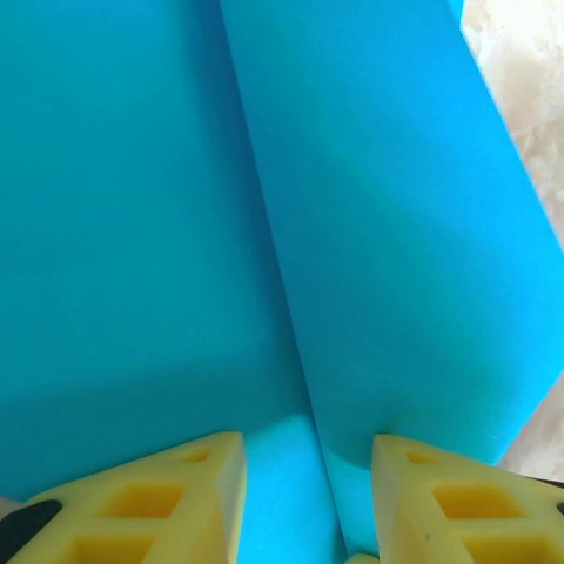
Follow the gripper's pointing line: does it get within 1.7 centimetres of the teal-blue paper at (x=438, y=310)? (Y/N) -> N
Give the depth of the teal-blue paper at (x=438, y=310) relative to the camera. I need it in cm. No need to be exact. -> 9 centimetres
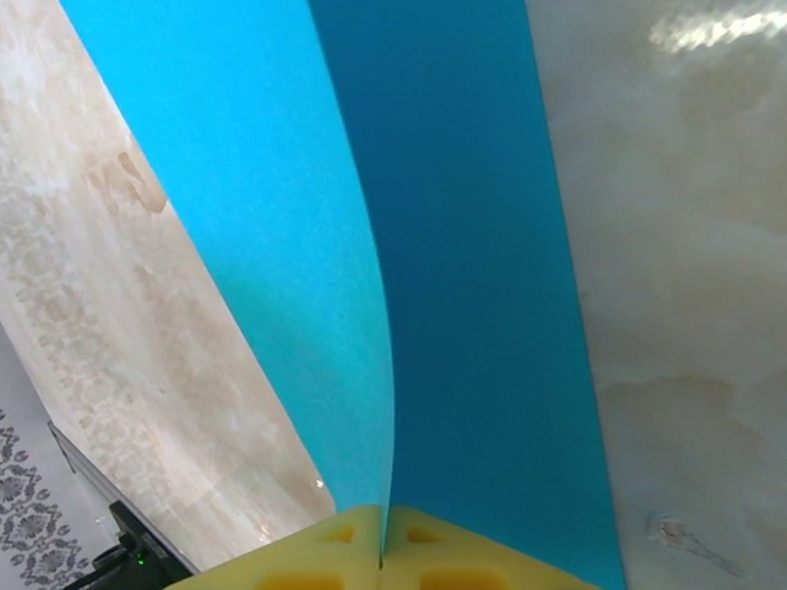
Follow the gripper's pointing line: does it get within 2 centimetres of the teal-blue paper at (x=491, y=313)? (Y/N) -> N
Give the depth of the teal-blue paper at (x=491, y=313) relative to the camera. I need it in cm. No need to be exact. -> 8 centimetres
